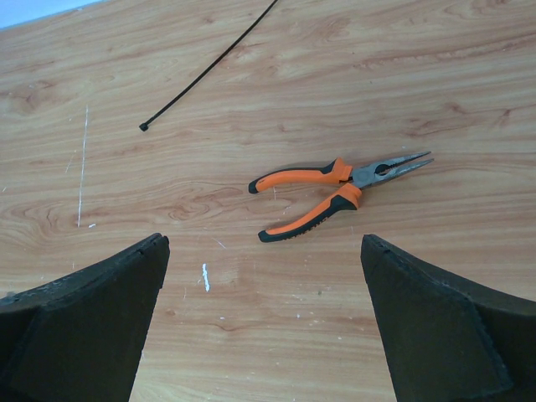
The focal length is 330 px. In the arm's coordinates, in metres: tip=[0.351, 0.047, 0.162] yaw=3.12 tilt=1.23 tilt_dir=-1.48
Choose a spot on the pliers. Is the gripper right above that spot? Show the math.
Pliers: at (362, 177)
Where the gripper would land: (306, 277)
Gap right in the image ≈ 0.054 m
Gap up in the image ≈ 0.079 m
Image right, in the arm's axes = (cos(yaw), sin(yaw)) = (cos(3.12), sin(3.12)) = (-1.000, 0.022)
Image up, in the arm's axes = (-sin(yaw), cos(yaw)) = (-0.022, -1.000)
Move = gap right × image right + gap up × image up = 0.054 × (-1.000, 0.022) + 0.079 × (-0.022, -1.000) = (-0.056, -0.078) m
Goal = tip + move = (0.351, 0.047) + (-0.056, -0.078) = (0.295, -0.031) m
Length of the move = √((-0.056)² + (-0.078)²) = 0.096 m
Lined up (within 0.02 m)? 0.096 ≥ 0.02, so no
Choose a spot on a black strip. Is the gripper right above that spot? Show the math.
Black strip: at (144, 126)
Where the gripper would land: (306, 277)
Gap right in the image ≈ -0.184 m
Gap up in the image ≈ 0.178 m
Image right, in the arm's axes = (cos(yaw), sin(yaw)) = (cos(3.12), sin(3.12)) = (-1.000, 0.022)
Image up, in the arm's axes = (-sin(yaw), cos(yaw)) = (-0.022, -1.000)
Move = gap right × image right + gap up × image up = -0.184 × (-1.000, 0.022) + 0.178 × (-0.022, -1.000) = (0.180, -0.182) m
Goal = tip + move = (0.351, 0.047) + (0.180, -0.182) = (0.531, -0.135) m
Length of the move = √(0.180² + (-0.182)²) = 0.256 m
Lined up (within 0.02 m)? 0.256 ≥ 0.02, so no
